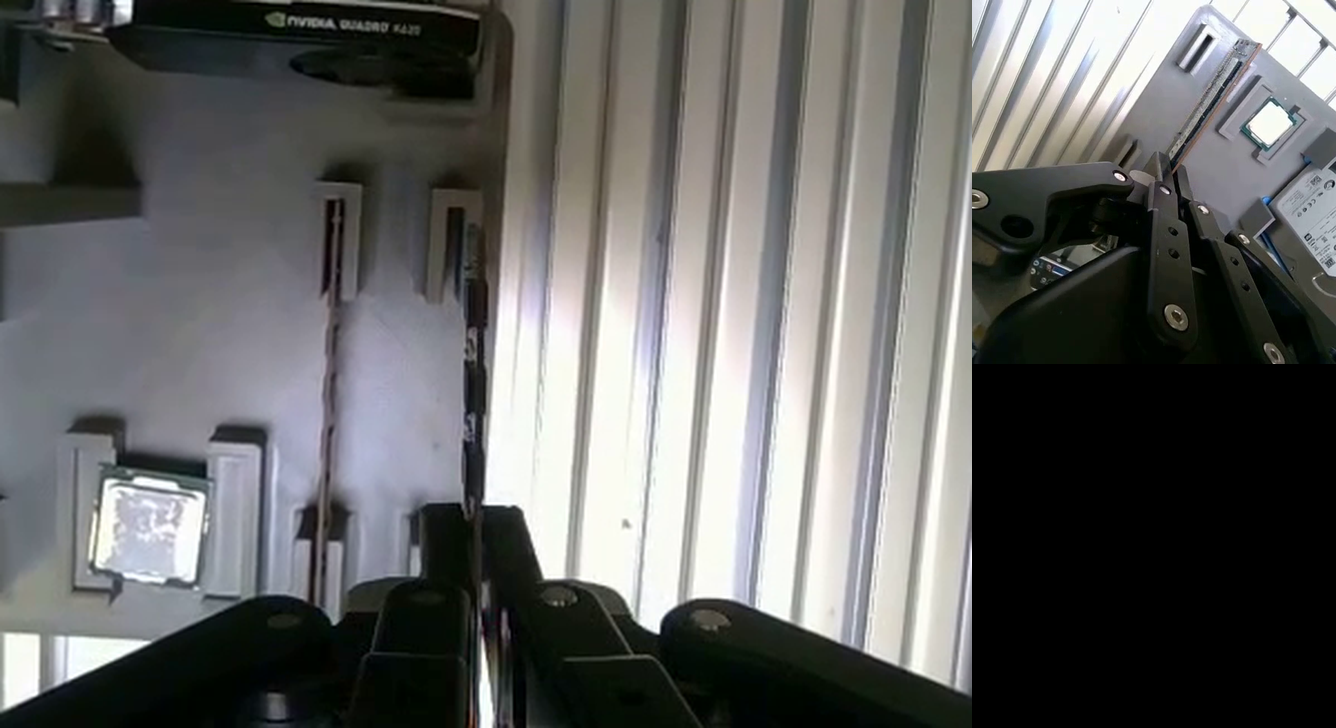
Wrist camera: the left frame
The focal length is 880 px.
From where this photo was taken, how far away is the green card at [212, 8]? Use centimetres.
Roughly 20.5 centimetres.
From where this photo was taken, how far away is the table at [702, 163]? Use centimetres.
Roughly 28.9 centimetres.
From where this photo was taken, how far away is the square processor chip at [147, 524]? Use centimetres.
Roughly 28.0 centimetres.
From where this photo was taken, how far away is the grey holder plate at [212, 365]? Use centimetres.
Roughly 28.6 centimetres.
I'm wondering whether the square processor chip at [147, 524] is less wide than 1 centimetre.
no
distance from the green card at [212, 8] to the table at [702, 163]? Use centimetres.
roughly 16.7 centimetres
